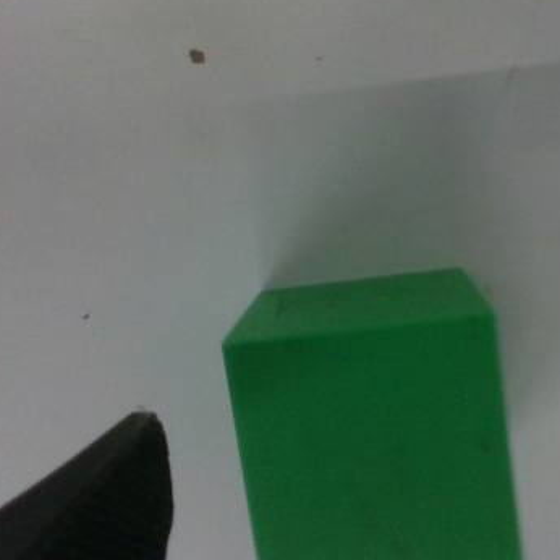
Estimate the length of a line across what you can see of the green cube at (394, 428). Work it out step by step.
Physical size ~ 4.8 cm
Endpoints: (240, 445), (504, 416)
Apparent size = sqrt((504 - 240)**2 + (445 - 416)**2) = 266 px
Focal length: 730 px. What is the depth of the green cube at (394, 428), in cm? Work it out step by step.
Depth = focal length * physical size / apparent size = 730 * 4.8 / 266 = 13.2 cm
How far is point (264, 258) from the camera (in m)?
0.174
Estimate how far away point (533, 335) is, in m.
0.178
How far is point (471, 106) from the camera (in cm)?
16.8
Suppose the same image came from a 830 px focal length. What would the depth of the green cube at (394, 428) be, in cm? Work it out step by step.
Depth = focal length * physical size / apparent size = 830 * 4.8 / 266 = 15.0 cm
